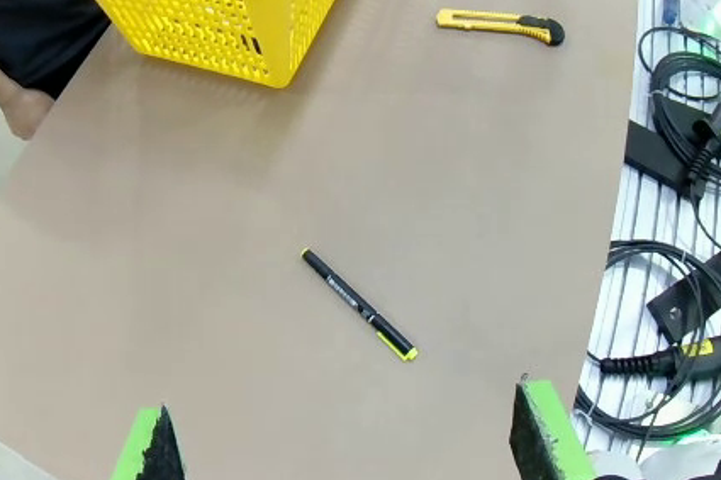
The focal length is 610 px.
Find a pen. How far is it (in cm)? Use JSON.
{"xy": [387, 333], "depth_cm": 50.1}
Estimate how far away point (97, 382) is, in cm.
50.7
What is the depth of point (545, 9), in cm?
65.4
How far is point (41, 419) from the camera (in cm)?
49.4
